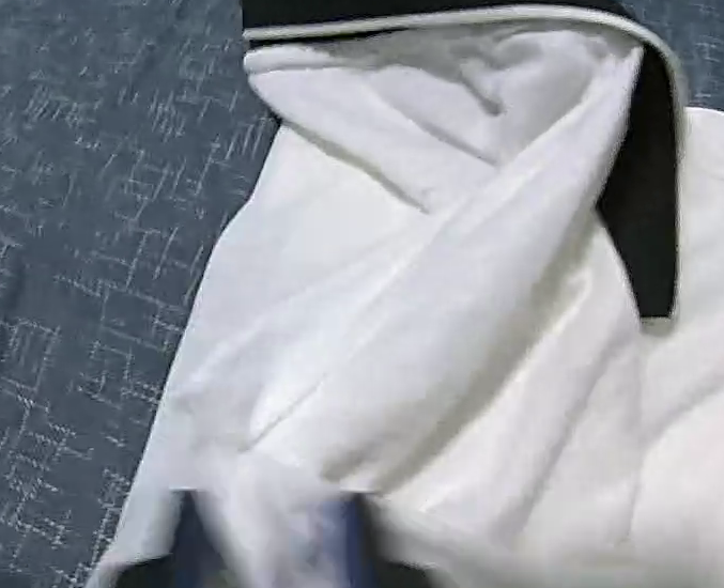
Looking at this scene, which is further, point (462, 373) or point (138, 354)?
point (138, 354)

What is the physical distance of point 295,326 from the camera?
0.452ft

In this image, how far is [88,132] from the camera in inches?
7.74

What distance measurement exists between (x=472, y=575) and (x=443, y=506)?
0.015 m

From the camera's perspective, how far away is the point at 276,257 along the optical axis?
0.532 feet

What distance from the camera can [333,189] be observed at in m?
0.170

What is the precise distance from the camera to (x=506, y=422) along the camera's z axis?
0.420 ft

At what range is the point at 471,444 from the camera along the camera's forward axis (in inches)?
4.97

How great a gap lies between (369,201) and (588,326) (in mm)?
62

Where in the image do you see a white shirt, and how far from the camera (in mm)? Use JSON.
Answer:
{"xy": [540, 361], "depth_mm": 134}

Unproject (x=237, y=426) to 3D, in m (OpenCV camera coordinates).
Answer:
(-0.025, 0.026, 0.128)

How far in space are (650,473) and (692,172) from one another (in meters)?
0.090

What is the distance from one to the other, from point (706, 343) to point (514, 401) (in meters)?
0.061

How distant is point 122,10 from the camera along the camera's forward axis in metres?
0.227

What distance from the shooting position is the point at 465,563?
0.117m

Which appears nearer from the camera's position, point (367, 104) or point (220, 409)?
point (220, 409)

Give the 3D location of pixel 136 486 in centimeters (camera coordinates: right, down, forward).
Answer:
(-5.1, 4.4, 14.0)

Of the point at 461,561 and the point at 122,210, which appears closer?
the point at 461,561
